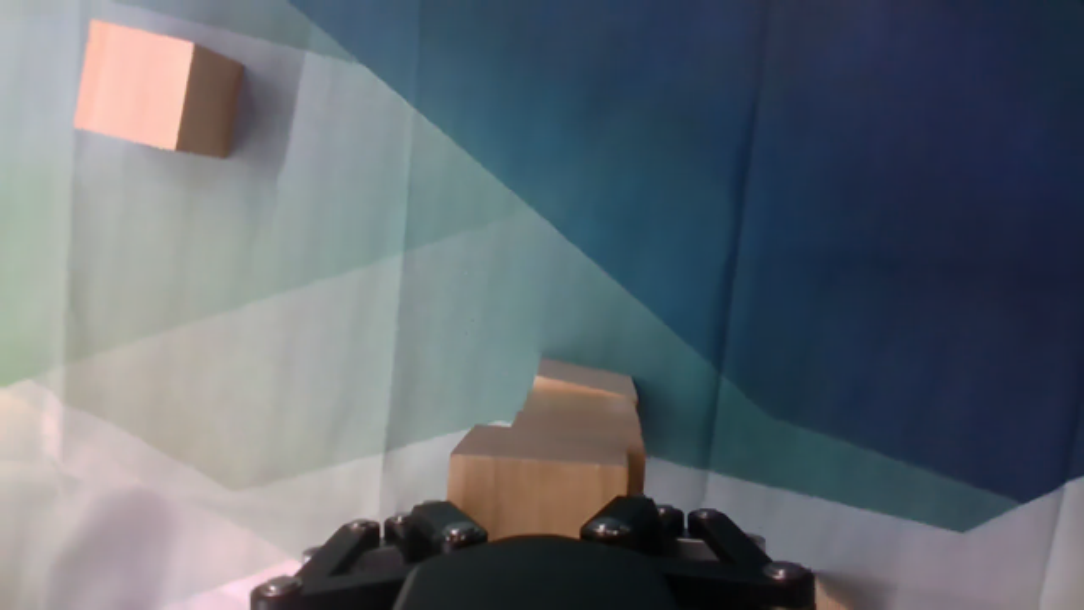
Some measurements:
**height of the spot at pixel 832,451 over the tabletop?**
around 0.000 m

